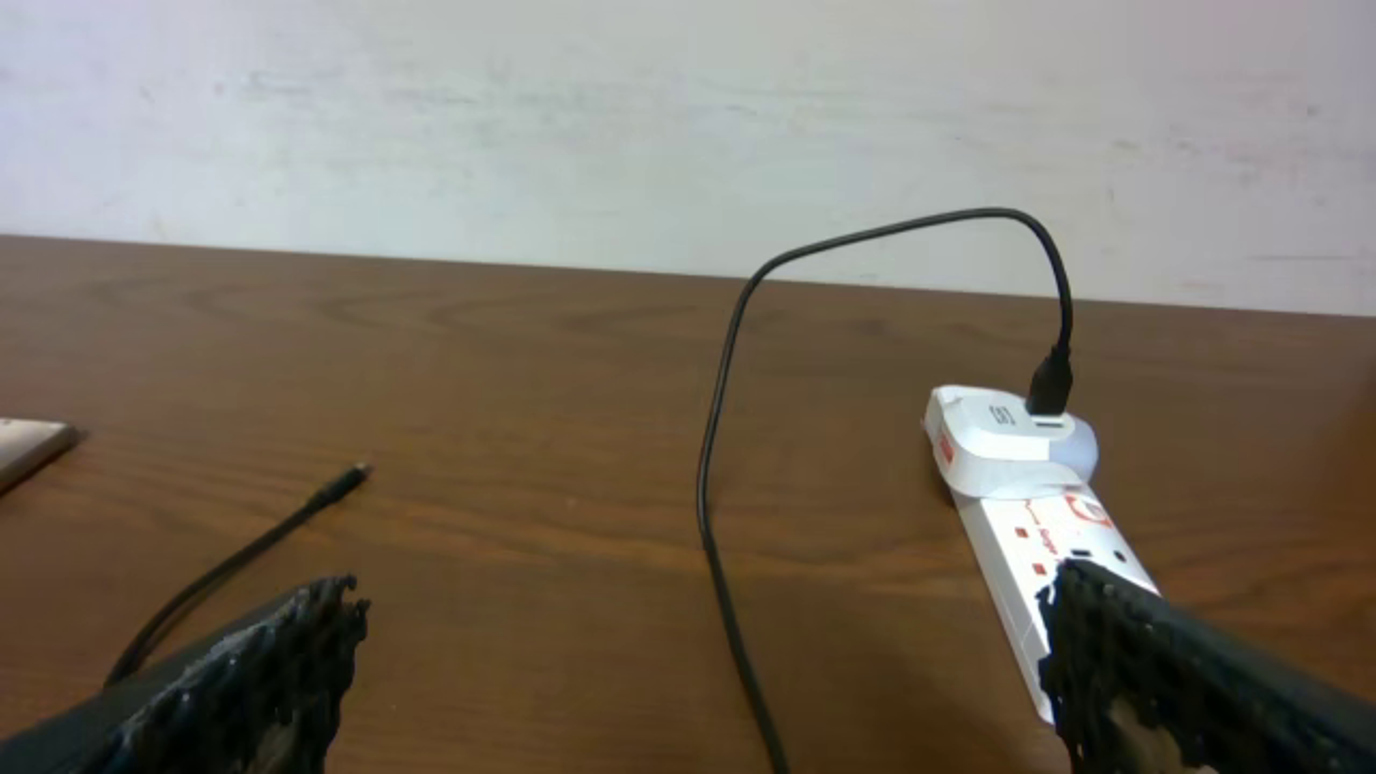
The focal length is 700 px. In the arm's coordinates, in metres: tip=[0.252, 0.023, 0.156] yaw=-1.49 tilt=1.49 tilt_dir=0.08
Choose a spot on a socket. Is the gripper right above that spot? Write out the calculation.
Socket: at (1022, 547)
Going straight down, the gripper lands: below the image
Gap right in the image ≈ 0.152 m
Gap up in the image ≈ 0.170 m
Image right, in the arm's axes = (cos(yaw), sin(yaw)) = (cos(-1.49), sin(-1.49)) = (0.081, -0.997)
Image up, in the arm's axes = (-sin(yaw), cos(yaw)) = (0.997, 0.081)
Move = gap right × image right + gap up × image up = 0.152 × (0.081, -0.997) + 0.170 × (0.997, 0.081) = (0.182, -0.138) m
Goal = tip + move = (0.252, 0.023) + (0.182, -0.138) = (0.434, -0.115) m
Distance to move = √(0.182² + (-0.138)²) = 0.228 m
Lined up (within 0.02 m)? 0.228 ≥ 0.02, so no
